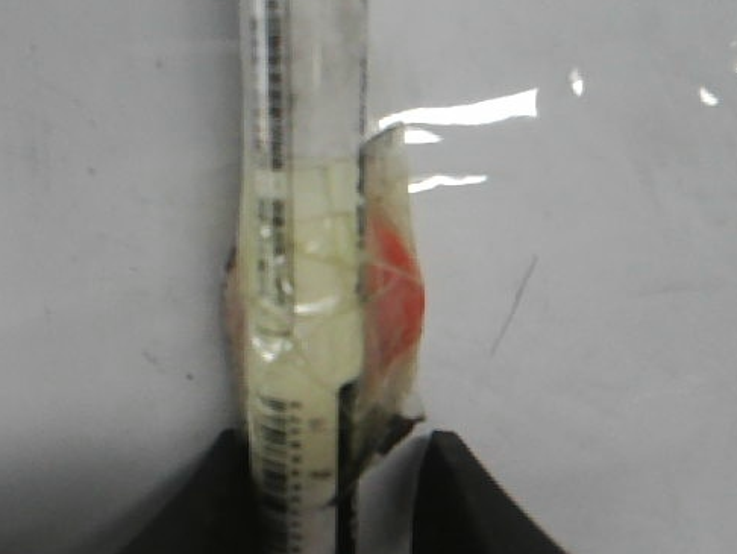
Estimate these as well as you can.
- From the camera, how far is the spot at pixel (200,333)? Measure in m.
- Approximately 0.115 meters.
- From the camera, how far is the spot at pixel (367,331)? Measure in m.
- Approximately 0.093 meters.
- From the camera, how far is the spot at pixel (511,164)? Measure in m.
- Approximately 0.116 meters.
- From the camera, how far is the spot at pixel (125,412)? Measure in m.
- Approximately 0.116 meters.
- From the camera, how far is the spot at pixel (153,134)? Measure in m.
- Approximately 0.107 meters.
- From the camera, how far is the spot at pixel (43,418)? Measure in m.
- Approximately 0.114 meters.
